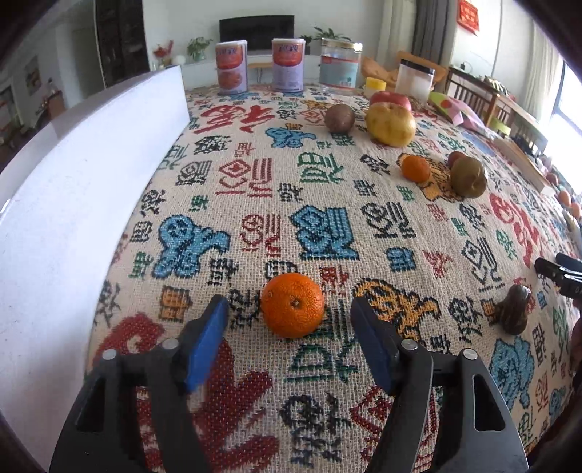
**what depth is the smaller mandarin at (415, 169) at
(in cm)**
18.9 centimeters.

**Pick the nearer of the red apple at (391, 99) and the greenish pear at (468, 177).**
The greenish pear is closer.

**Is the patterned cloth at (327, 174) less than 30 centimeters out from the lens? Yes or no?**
Yes

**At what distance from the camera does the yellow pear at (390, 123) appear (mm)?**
The depth is 216 millimeters.

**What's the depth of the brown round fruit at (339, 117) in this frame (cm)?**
The depth is 22.8 centimeters.

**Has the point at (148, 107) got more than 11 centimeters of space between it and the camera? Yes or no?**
Yes

